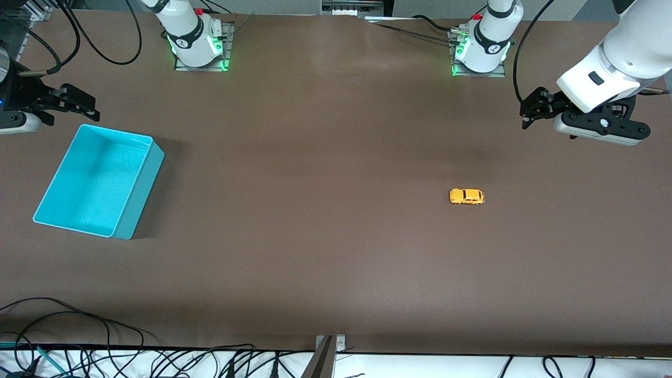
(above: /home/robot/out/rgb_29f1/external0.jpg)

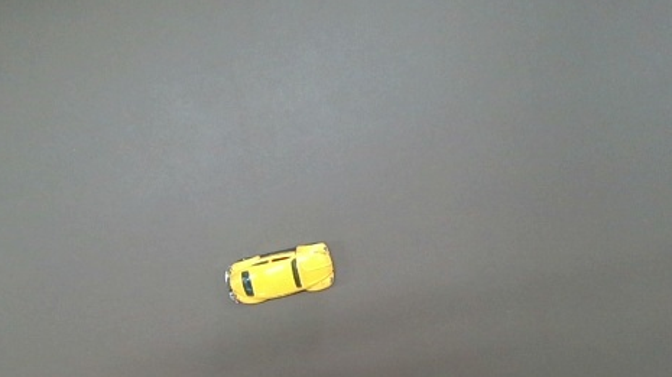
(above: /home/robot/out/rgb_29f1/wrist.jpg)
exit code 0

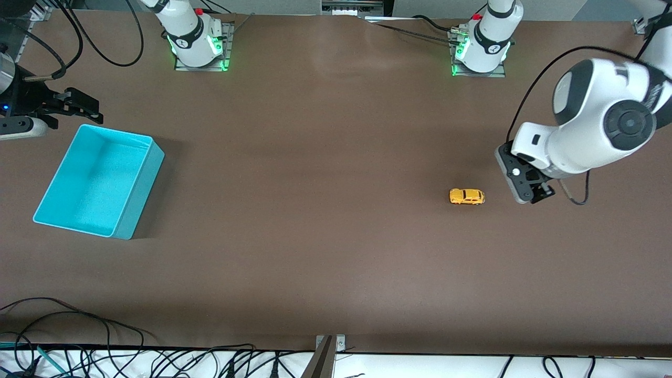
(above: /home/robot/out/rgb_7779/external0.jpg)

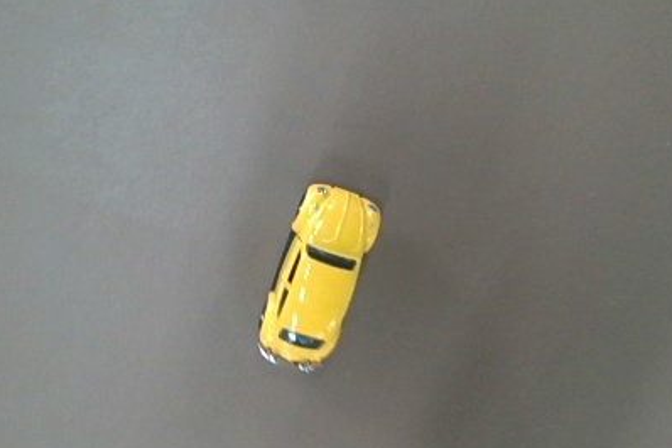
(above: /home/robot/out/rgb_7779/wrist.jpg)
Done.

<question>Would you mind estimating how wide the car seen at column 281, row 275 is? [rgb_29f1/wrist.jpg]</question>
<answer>about 43 mm</answer>
